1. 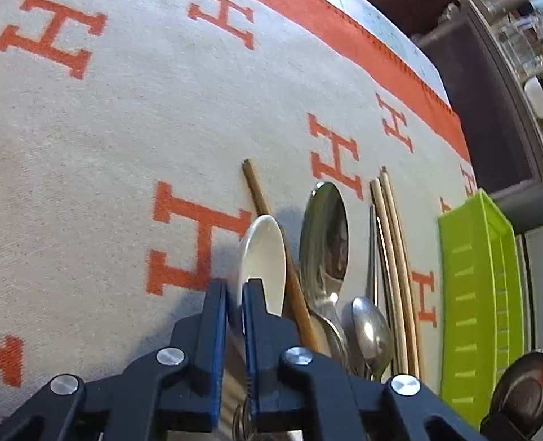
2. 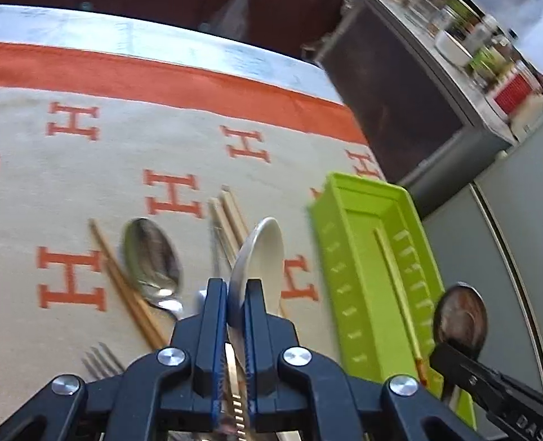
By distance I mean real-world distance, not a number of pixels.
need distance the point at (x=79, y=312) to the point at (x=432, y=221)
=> 75.0 cm
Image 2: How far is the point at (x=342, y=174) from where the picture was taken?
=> 32.7 cm
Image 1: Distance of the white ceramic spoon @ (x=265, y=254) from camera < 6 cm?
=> No
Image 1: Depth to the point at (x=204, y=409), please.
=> 6.8 cm
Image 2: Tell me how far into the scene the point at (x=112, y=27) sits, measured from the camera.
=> 36.2 cm
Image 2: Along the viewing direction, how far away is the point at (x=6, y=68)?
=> 24.8 cm
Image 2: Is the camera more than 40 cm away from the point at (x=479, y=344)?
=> No
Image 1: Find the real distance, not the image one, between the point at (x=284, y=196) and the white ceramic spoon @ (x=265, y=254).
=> 4.7 cm
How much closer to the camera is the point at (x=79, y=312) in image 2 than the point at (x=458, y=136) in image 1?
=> 21.1 cm
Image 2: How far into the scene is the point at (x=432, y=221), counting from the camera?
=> 75.1 cm
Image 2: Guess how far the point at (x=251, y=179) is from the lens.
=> 33.3 cm
